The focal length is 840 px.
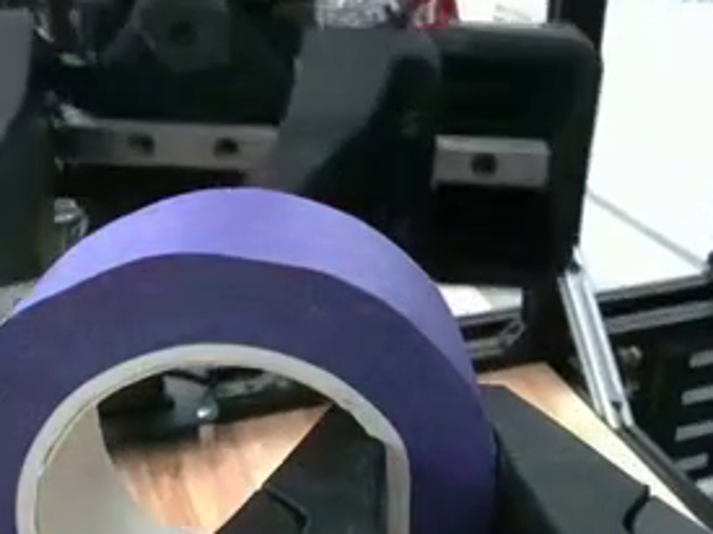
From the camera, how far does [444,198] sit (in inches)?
8.19

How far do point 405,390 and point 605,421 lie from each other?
2.088 ft

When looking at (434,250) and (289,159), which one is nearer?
(289,159)

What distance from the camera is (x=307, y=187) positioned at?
0.505 feet

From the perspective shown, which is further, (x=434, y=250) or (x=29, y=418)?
(x=434, y=250)

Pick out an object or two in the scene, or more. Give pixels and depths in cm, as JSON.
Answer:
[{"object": "purple tape", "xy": [208, 431], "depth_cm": 67.6}]

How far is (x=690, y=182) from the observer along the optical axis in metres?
3.190

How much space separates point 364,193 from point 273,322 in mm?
96

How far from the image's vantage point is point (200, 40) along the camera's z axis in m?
0.201

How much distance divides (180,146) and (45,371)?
122mm

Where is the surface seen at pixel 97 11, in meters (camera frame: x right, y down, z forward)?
(-0.063, -0.062, 0.205)

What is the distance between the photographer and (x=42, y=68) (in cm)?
19.0

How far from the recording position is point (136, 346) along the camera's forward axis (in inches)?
3.27

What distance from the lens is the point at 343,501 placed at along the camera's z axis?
0.073 metres

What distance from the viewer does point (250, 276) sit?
0.081 metres

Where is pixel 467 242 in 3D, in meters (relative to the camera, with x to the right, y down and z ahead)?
(0.028, -0.006, 0.210)

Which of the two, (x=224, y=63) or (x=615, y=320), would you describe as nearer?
(x=224, y=63)
